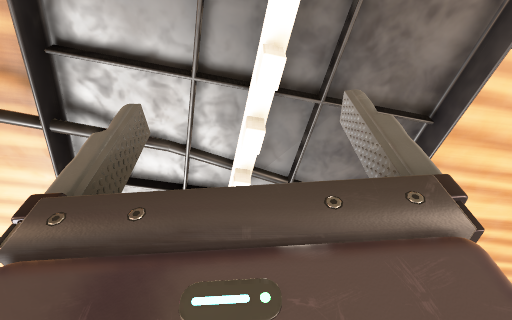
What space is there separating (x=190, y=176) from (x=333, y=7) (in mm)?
289

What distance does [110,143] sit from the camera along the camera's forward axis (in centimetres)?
12.5

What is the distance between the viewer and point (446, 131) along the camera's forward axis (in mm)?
350

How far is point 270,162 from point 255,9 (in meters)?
0.20

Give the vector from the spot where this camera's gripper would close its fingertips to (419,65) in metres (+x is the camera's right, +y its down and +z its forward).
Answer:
(0.201, -0.085, 0.175)

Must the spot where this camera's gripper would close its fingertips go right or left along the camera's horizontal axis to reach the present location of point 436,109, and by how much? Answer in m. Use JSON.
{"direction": "right", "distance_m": 0.243}

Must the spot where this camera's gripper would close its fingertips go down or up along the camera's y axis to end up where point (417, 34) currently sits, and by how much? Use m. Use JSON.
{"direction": "up", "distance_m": 0.112}

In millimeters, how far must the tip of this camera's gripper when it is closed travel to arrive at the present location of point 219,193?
92

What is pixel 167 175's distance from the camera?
0.43 m

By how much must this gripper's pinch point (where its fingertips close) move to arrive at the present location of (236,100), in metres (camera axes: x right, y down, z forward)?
(-0.017, -0.048, 0.194)

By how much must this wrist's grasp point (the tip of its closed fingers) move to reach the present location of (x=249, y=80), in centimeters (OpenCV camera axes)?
(-0.1, -6.8, 17.9)

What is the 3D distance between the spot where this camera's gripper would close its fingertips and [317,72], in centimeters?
20.8

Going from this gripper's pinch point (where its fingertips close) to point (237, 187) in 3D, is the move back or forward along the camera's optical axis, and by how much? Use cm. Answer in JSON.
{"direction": "back", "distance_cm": 8.3}

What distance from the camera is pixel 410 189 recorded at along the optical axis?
0.07m

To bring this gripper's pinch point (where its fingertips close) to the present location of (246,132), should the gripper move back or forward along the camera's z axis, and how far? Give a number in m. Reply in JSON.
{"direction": "forward", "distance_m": 0.153}

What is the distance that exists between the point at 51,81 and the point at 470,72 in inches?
18.97

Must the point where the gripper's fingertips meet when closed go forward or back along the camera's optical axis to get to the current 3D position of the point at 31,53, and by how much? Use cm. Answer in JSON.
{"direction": "forward", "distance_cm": 12.2}

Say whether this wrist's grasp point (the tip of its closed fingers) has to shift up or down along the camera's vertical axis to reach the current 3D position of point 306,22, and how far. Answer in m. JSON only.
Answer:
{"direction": "up", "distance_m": 0.120}

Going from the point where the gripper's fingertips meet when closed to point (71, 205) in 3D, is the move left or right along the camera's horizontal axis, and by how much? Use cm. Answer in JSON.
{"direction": "left", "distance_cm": 4.3}

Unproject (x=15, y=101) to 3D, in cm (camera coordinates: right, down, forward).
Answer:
(-29.9, -7.3, 35.2)
